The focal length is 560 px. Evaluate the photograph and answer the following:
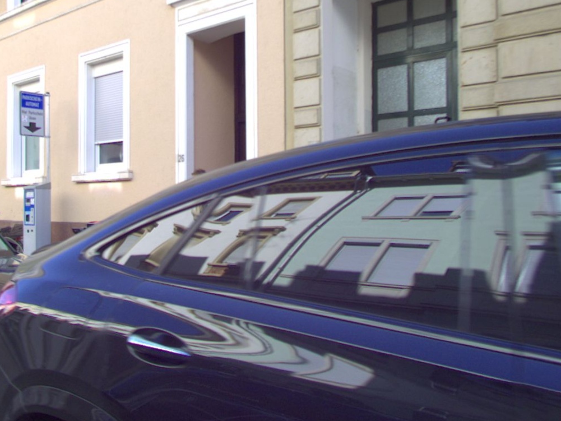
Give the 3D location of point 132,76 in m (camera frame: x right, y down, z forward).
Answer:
(-2.34, -2.03, 8.43)

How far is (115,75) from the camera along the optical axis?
897 cm

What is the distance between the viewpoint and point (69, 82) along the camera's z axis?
30.6 feet

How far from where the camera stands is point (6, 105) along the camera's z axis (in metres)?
10.5

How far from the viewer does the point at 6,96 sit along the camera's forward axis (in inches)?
414

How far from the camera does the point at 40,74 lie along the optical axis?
9.82 m

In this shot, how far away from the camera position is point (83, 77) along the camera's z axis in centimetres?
915

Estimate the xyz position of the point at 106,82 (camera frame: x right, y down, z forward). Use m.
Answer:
(-2.97, -2.11, 9.08)

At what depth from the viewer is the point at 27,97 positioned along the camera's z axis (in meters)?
8.87

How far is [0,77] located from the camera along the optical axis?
34.9 feet

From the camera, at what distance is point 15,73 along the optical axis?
10325mm

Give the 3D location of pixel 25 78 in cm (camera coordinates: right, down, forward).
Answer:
(-497, -249, 1016)
